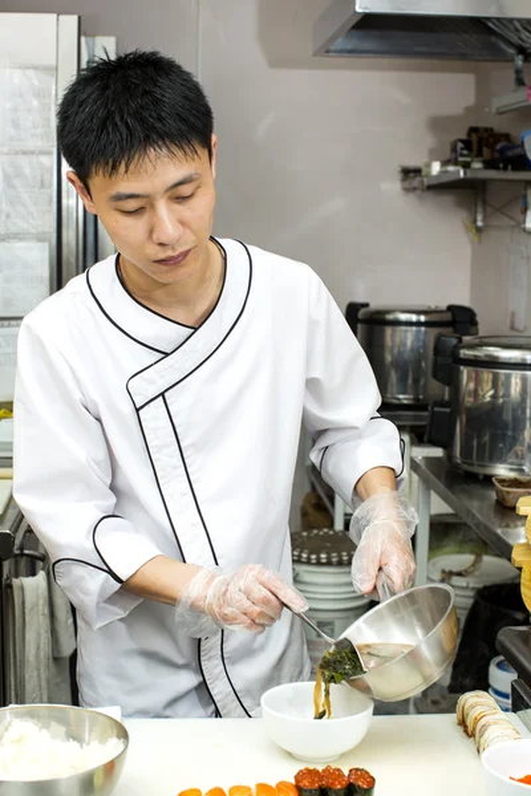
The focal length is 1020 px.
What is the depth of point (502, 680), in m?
2.264
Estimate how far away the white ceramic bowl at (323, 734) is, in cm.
120.8
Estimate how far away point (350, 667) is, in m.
1.263
